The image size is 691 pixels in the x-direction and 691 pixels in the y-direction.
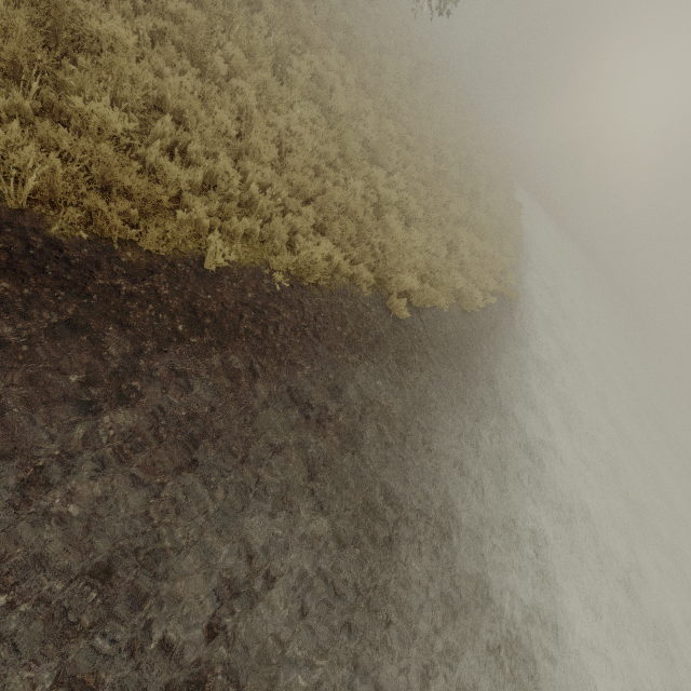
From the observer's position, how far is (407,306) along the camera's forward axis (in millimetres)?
8398

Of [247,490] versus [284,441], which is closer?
[247,490]

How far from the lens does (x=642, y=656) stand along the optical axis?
9000 mm

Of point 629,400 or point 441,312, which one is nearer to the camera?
point 441,312

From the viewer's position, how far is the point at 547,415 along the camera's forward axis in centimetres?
1180

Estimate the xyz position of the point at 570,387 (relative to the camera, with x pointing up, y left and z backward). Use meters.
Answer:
(-1.84, -9.96, -15.28)

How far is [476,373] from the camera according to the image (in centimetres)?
941

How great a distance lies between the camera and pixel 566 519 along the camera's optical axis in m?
9.37

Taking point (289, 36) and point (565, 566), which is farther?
point (289, 36)

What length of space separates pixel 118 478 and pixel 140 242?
2.76 meters

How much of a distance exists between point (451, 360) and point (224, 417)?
20.3 ft

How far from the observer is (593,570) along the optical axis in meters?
9.19

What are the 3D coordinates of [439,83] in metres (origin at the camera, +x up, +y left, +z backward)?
(18.40, -6.64, -24.28)

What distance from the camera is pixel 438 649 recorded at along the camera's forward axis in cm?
488

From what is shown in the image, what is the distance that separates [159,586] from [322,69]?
39.8 ft

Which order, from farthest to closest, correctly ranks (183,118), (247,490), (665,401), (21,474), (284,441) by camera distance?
(665,401) > (183,118) > (284,441) > (247,490) > (21,474)

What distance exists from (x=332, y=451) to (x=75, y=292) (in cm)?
371

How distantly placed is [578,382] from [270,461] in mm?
17157

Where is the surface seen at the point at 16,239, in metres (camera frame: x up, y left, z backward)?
(1.09, 3.38, -3.55)

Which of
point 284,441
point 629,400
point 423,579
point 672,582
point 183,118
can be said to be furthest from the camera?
point 629,400

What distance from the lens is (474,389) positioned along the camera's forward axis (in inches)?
352
